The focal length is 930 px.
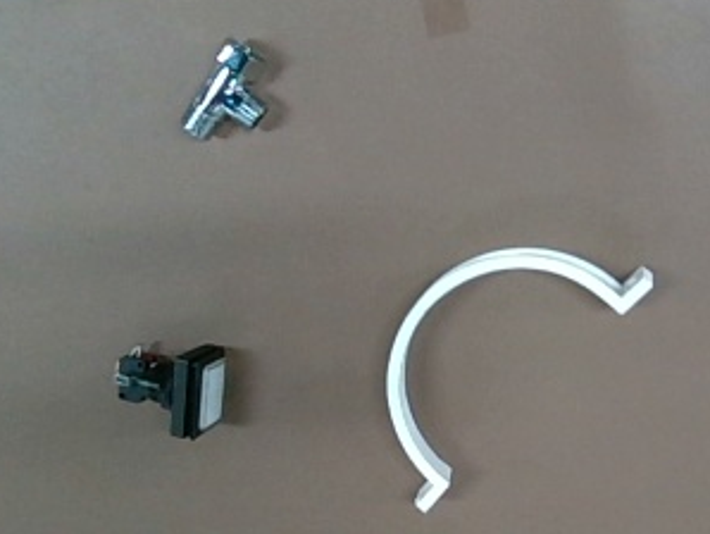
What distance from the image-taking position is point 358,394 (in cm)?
56.9

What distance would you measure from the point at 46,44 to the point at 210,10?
0.098m

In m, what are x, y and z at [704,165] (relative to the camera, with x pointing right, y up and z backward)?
(0.198, 0.058, -0.503)

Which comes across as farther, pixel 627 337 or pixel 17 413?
pixel 17 413

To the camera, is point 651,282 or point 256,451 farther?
point 256,451

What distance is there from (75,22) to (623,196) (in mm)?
327

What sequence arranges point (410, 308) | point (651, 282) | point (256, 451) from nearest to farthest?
point (651, 282) < point (410, 308) < point (256, 451)

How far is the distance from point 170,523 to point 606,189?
344 mm

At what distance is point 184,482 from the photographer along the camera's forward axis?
0.602 metres

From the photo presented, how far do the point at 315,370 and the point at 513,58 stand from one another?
219 millimetres

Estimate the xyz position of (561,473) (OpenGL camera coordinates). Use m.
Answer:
(0.127, -0.127, -0.555)

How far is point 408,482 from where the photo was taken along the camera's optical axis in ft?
1.885

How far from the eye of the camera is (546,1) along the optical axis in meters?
0.502

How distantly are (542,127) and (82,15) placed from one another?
268 mm

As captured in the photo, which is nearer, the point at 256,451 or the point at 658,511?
the point at 658,511

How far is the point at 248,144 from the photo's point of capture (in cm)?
55.1

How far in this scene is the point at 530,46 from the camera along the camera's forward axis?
50.9 centimetres

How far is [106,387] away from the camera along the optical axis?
1.961 ft

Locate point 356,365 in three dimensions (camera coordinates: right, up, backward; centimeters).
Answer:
(0.2, -6.0, -56.5)

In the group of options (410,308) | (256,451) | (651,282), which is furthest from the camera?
(256,451)

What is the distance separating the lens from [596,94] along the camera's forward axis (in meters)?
0.507

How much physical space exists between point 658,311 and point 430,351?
13.8 cm

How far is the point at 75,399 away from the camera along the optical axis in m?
0.604
